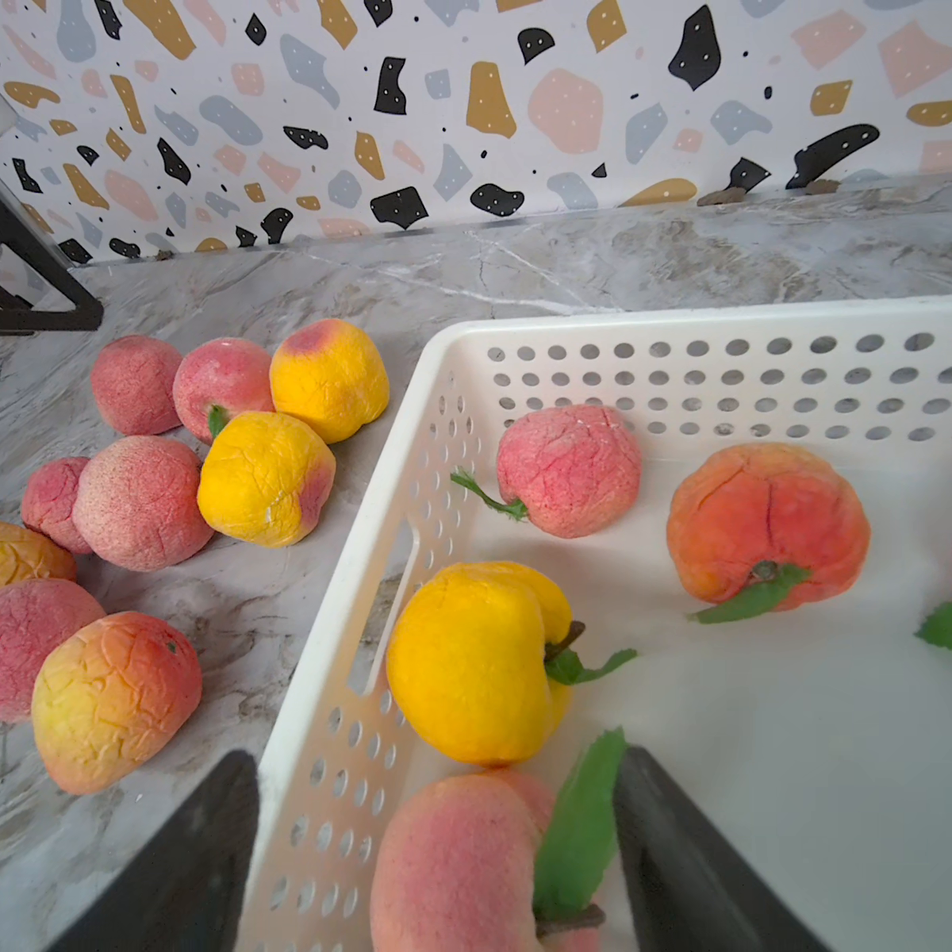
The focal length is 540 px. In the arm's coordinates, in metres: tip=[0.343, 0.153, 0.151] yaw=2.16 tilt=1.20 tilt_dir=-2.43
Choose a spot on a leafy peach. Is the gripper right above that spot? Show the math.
Leafy peach: pixel (460, 865)
Where the gripper would land: (516, 850)
Error right in the picture: about -0.014 m
Error up in the picture: about -0.004 m
Picture right, in the arm's axes = (cos(yaw), sin(yaw)) = (cos(2.16), sin(2.16)) = (-0.556, 0.831)
Picture up, in the arm's axes = (-sin(yaw), cos(yaw)) = (-0.831, -0.556)
Move = error right * picture right + error up * picture up = -0.014 * (-0.556, 0.831) + (-0.004) * (-0.831, -0.556) = (0.011, -0.009) m
Goal = tip + move = (0.343, 0.153) + (0.011, -0.009) = (0.354, 0.144) m
Distance to move = sqrt(0.011^2 + (-0.009)^2) = 0.014 m
Lined up (within 0.02 m)? 0.014 < 0.02, so yes
